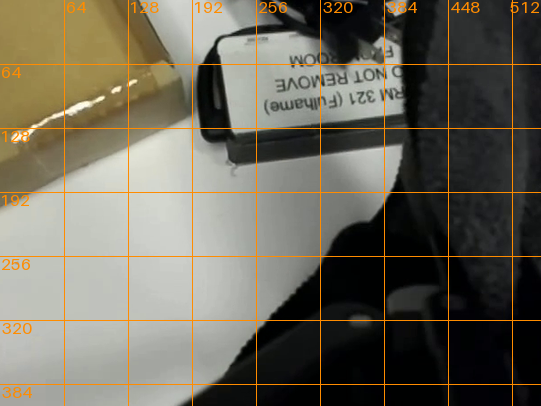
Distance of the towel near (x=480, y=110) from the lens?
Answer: about 13.0 centimetres
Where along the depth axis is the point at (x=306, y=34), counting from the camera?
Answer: about 27.0 centimetres
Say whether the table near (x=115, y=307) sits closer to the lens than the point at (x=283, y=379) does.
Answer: no
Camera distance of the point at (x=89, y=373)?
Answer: about 26.5 centimetres
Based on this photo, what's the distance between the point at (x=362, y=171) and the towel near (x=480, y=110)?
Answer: about 16.0 centimetres
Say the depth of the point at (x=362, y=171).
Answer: about 29.0 centimetres
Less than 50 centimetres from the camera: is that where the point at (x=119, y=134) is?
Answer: yes
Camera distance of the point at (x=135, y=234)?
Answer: about 27.8 centimetres
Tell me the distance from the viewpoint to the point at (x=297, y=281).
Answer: about 27.7 centimetres
